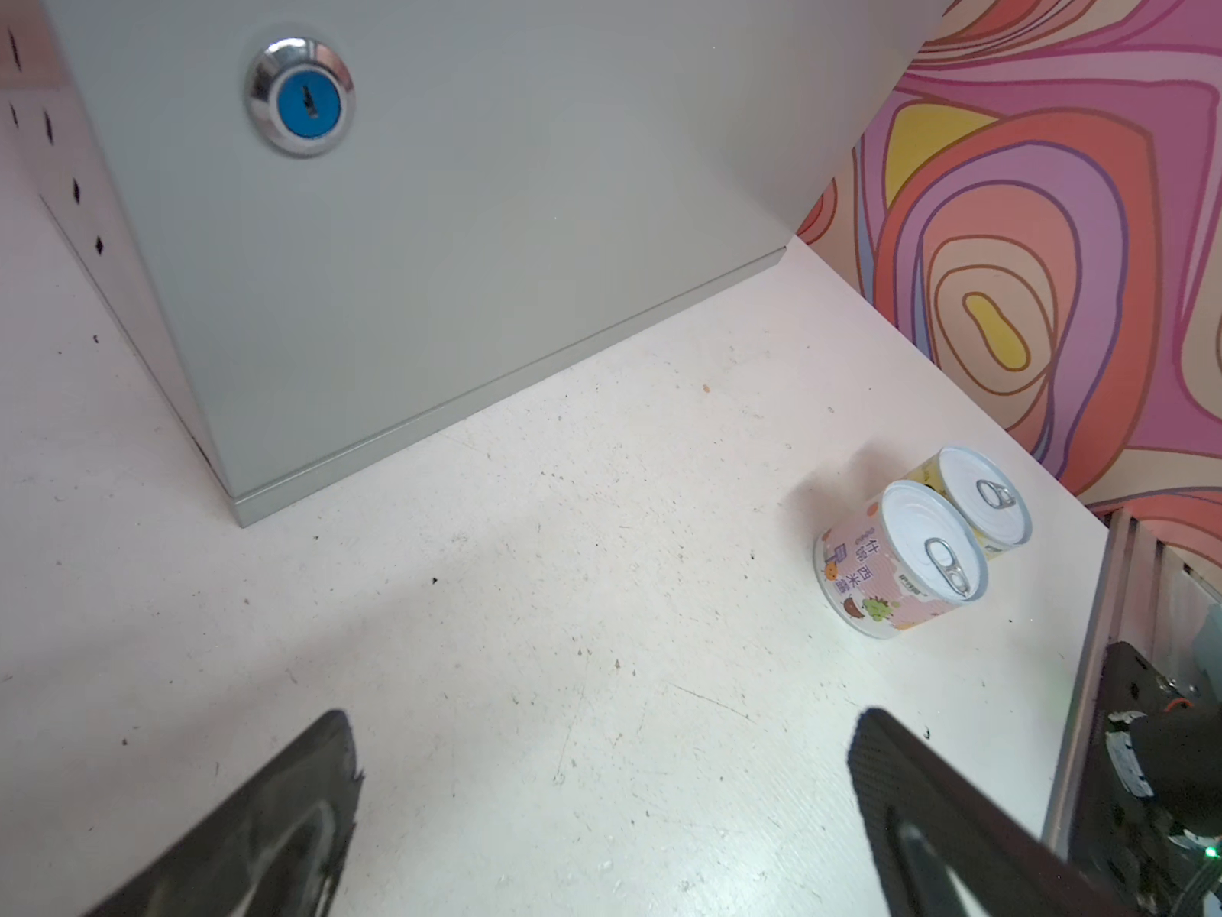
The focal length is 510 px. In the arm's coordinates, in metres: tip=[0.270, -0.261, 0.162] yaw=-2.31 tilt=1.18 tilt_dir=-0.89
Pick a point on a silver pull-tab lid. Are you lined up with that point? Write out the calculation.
Silver pull-tab lid: at (938, 549)
Going straight down, the gripper lands at: (467, 831)
Error right in the picture ≈ 0.245 m
Error up in the picture ≈ 0.130 m
Picture right, in the arm's axes = (cos(yaw), sin(yaw)) = (cos(-2.31), sin(-2.31)) = (-0.674, -0.739)
Picture up, in the arm's axes = (-sin(yaw), cos(yaw)) = (0.739, -0.674)
Move = error right · picture right + error up · picture up = 0.245 · (-0.674, -0.739) + 0.130 · (0.739, -0.674) = (-0.069, -0.269) m
New position = tip + move = (0.270, -0.261) + (-0.069, -0.269) = (0.201, -0.530) m
Length of the move = √((-0.069)² + (-0.269)²) = 0.278 m
Lined up (within 0.02 m)? 0.278 ≥ 0.02, so no
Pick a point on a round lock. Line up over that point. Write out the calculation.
Round lock: at (302, 90)
Going straight down, the gripper lands at: (467, 831)
Error right in the picture ≈ -0.090 m
Error up in the picture ≈ 0.125 m
Picture right, in the arm's axes = (cos(yaw), sin(yaw)) = (cos(-2.31), sin(-2.31)) = (-0.674, -0.739)
Picture up, in the arm's axes = (-sin(yaw), cos(yaw)) = (0.739, -0.674)
Move = error right · picture right + error up · picture up = -0.090 · (-0.674, -0.739) + 0.125 · (0.739, -0.674) = (0.153, -0.018) m
New position = tip + move = (0.270, -0.261) + (0.153, -0.018) = (0.423, -0.279) m
Length of the move = √(0.153² + (-0.018)²) = 0.154 m
Lined up before moving (within 0.02 m)? 0.154 ≥ 0.02, so no
